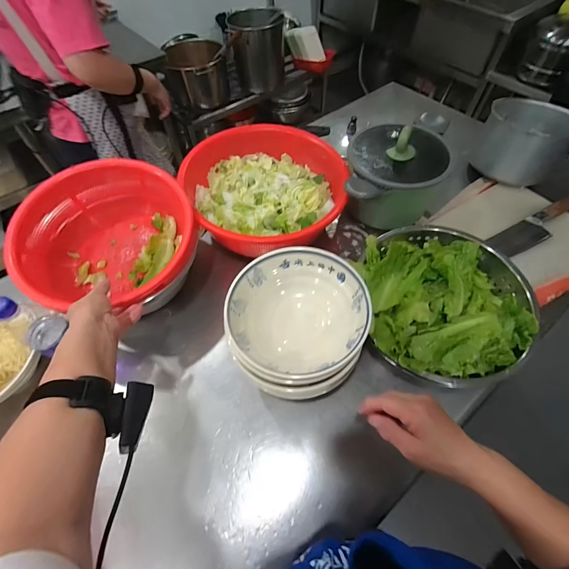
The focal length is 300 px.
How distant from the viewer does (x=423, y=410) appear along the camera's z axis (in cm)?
31.4

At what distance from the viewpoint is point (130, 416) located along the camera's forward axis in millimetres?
325

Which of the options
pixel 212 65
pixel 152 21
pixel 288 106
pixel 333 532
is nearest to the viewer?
pixel 333 532

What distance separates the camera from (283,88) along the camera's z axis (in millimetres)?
2031

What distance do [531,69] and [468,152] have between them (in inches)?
46.76

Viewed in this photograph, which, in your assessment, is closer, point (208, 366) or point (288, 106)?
point (208, 366)

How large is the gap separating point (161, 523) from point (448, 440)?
1.451 ft

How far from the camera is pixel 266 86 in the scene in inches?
75.08

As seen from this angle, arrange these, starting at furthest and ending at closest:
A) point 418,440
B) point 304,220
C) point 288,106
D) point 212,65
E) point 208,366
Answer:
point 288,106, point 212,65, point 304,220, point 208,366, point 418,440

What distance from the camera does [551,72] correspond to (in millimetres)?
1521

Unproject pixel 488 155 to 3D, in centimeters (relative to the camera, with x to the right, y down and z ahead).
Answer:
(54.8, -34.5, 80.6)

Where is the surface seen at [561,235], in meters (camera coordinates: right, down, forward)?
(0.636, -0.113, 0.689)

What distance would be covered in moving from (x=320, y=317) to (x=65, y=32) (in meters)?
0.885

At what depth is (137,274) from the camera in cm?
61.6

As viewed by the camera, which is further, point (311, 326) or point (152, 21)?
point (152, 21)

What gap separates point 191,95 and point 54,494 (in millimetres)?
2004

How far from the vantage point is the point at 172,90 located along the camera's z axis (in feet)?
5.661

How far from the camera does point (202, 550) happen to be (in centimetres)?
44.5

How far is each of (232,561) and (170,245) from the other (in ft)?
1.813

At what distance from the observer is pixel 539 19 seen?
4.987ft

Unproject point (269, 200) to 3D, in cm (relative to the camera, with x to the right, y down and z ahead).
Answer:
(-3.6, -19.4, 69.4)

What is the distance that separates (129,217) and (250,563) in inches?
26.82

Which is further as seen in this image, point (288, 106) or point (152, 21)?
point (288, 106)
